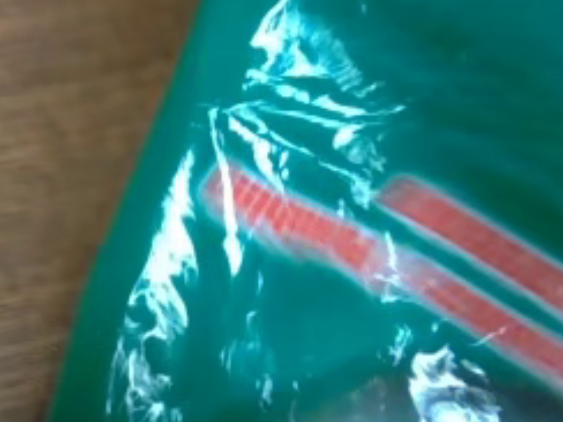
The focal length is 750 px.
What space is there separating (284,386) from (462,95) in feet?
0.178

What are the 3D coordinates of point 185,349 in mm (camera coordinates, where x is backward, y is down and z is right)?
(-120, 23, -16)

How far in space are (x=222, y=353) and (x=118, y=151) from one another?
1.47 inches

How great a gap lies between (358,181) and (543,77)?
0.033 meters

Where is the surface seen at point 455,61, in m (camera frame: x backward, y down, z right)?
(-0.124, -0.023, 0.026)

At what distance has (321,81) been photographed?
0.120m

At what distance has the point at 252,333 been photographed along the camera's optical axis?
12.2 centimetres

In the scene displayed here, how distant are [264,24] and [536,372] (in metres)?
0.074

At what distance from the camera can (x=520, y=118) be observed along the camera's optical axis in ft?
0.418

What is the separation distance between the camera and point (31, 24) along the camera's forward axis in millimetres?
115

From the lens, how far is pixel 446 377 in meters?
0.131

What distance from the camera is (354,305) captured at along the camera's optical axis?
125 millimetres

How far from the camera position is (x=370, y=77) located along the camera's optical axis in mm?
121

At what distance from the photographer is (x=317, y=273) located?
0.403 ft

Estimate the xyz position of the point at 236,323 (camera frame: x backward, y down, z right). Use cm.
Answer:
(-12.1, 1.8, -0.7)

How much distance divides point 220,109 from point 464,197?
42 mm

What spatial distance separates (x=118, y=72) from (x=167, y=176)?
0.019 metres

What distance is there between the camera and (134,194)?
0.120 metres
